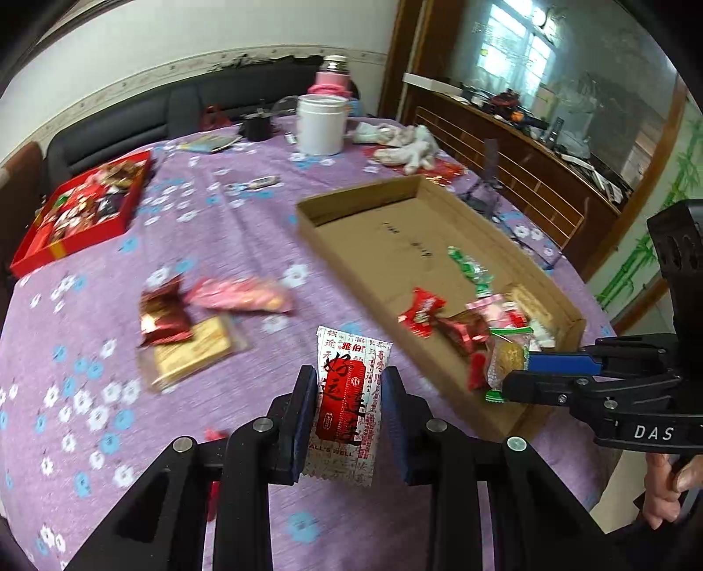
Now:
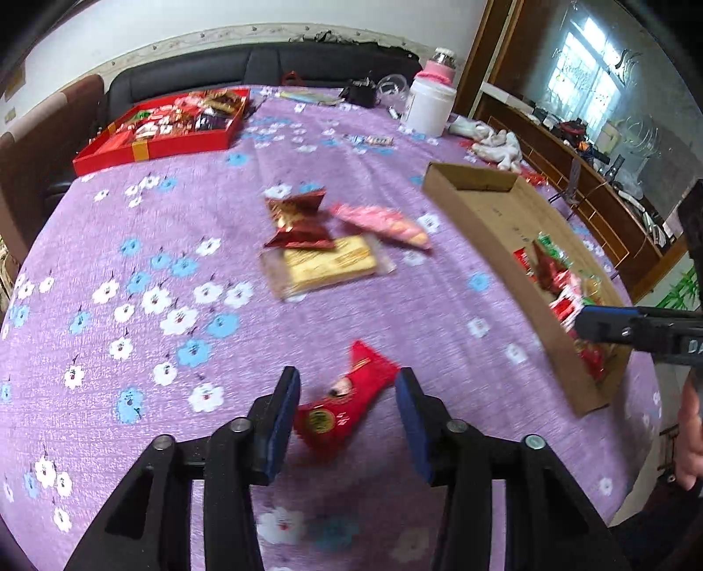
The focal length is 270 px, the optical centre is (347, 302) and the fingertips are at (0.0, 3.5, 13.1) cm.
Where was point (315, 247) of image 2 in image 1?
[175, 341]
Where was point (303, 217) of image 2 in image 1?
[164, 312]
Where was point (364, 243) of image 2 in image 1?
[219, 323]
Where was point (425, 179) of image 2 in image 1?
[299, 220]
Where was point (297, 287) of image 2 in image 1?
[167, 381]
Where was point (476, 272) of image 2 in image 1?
[347, 321]
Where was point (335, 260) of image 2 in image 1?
[193, 349]
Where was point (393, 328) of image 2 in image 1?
[250, 405]
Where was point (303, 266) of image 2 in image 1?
[168, 361]
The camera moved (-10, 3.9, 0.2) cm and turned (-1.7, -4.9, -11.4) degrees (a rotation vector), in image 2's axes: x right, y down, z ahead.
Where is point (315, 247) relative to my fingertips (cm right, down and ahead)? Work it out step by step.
In image 1: (175, 341)
Lens distortion: too large to triangulate
Estimated depth ≈ 19.6 cm
Right of the camera = (x - centre x) * depth / focal length = (315 - 347) * 19.6 / 270 = -2.3 cm
Down from the camera = (y - centre y) * depth / focal length = (247 - 302) * 19.6 / 270 = -4.0 cm
Offset = (right, down, depth) - fingertips = (-2.3, -4.0, 19.6) - (0.0, 3.5, 13.1) = (-2.3, -7.5, 6.5) cm
Between the fingers? no
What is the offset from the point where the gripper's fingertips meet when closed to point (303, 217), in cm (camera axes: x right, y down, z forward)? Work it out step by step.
In image 1: (164, 312)
Lens distortion: too large to triangulate
Estimated depth ≈ 19.6 cm
Right of the camera ≈ -3.3 cm
Down from the camera ≈ -6.4 cm
Offset = (right, down, depth) - fingertips = (-3.3, -6.4, 19.6) - (0.0, 3.5, 13.1) = (-3.3, -9.9, 6.5) cm
Between the fingers? no
